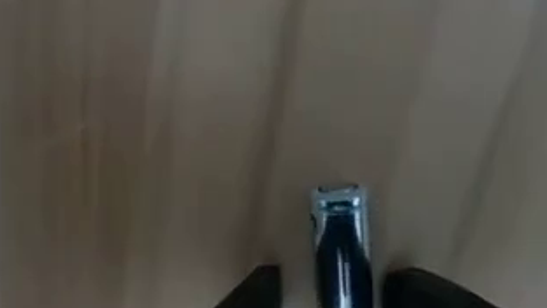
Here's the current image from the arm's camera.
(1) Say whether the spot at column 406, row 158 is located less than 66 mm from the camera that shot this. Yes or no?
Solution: no
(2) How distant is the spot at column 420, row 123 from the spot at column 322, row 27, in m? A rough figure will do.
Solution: My estimate is 0.02 m.
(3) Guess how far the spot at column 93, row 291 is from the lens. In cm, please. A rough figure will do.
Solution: 10 cm from the camera.
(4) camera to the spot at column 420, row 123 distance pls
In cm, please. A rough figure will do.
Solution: The camera is 9 cm from the spot at column 420, row 123.
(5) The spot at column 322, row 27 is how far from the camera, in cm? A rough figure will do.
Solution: I'd estimate 9 cm.
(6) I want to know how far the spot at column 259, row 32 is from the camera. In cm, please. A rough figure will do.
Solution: Looks like 9 cm.
